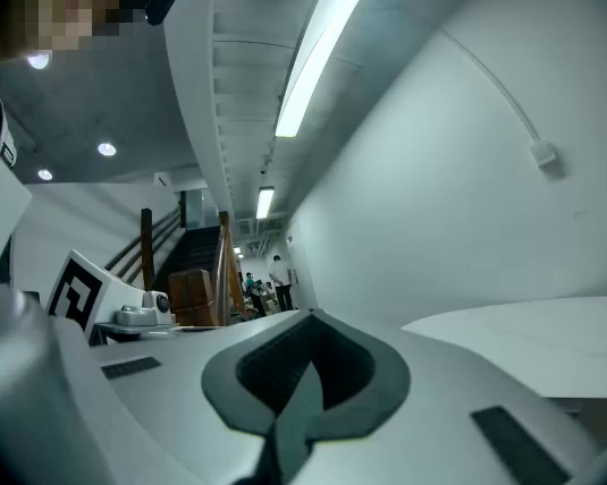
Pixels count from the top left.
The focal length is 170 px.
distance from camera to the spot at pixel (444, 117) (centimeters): 57.5
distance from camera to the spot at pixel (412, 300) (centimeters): 105.9
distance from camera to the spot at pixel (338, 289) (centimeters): 210.9
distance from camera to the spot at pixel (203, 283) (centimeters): 71.4
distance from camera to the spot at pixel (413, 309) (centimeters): 105.8
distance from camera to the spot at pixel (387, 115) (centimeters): 90.0
